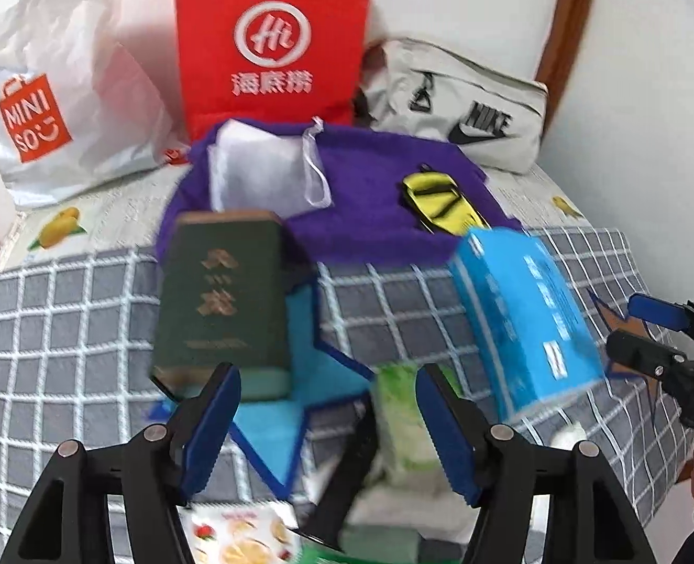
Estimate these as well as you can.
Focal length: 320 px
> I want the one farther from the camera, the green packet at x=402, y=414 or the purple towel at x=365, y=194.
purple towel
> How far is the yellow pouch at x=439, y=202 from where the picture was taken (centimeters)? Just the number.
33.1
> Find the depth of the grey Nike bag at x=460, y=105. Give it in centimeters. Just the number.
39.0
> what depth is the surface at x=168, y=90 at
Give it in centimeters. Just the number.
33.4
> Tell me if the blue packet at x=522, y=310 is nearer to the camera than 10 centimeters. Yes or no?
no
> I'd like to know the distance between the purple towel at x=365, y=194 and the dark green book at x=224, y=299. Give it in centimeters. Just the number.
22.7
